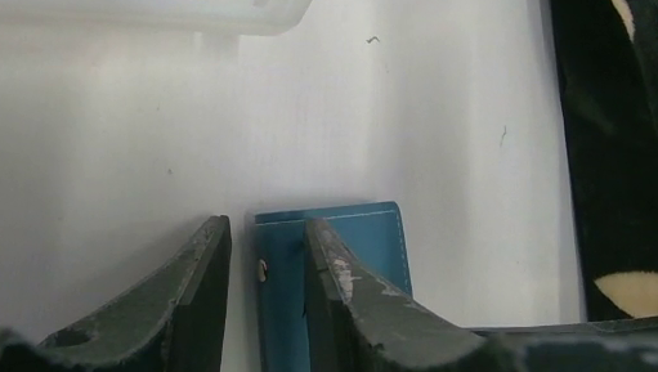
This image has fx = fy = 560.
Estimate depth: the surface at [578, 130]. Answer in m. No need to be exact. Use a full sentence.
The surface at [578, 130] lies at roughly 0.43 m from the camera.
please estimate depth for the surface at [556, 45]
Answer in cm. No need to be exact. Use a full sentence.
The distance between the lens and the surface at [556, 45] is 44 cm.
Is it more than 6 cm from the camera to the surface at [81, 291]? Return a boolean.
true
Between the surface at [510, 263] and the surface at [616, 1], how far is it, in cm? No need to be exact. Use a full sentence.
As the crow flies, the surface at [616, 1] to the surface at [510, 263] is 19 cm.
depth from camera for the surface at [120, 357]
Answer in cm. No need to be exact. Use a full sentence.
Measured from the camera, the surface at [120, 357] is 6 cm away.
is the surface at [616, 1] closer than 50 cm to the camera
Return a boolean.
true
